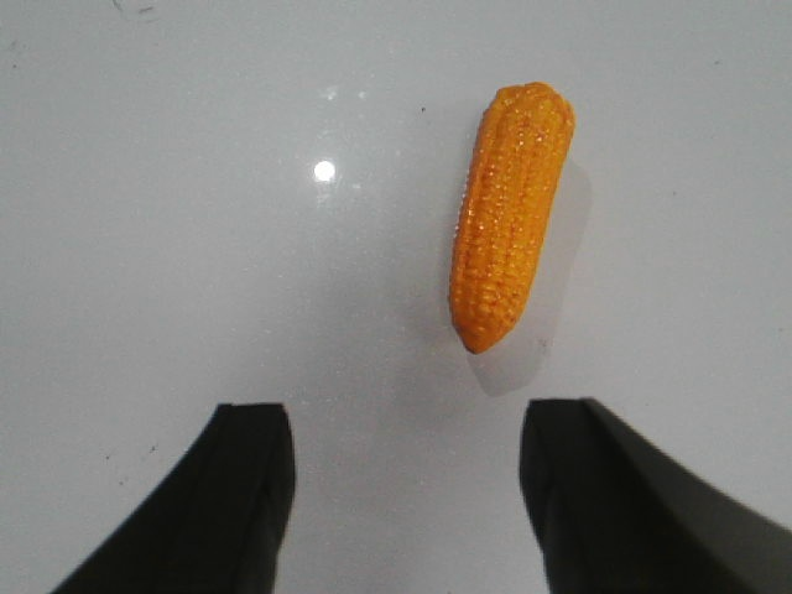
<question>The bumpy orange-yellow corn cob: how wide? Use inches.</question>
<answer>~1.6 inches</answer>
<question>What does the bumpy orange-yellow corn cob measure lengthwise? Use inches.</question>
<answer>~5.3 inches</answer>
